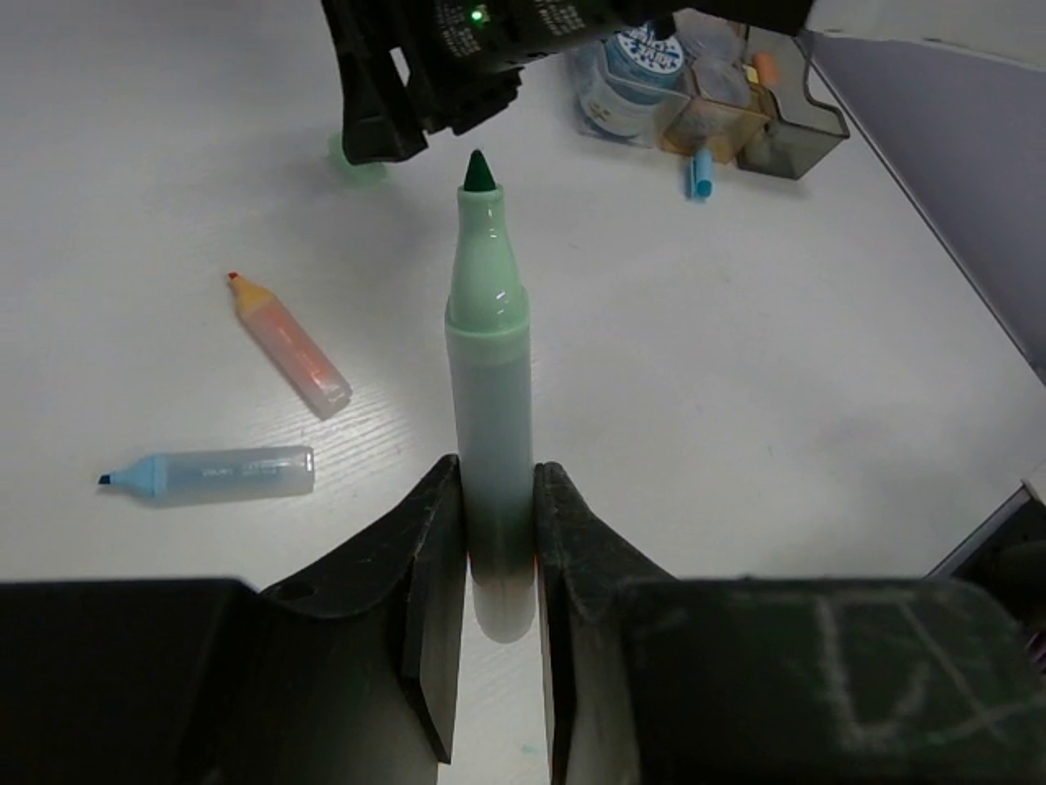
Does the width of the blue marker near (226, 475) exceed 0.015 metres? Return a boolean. True
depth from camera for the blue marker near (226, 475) 33.0 centimetres
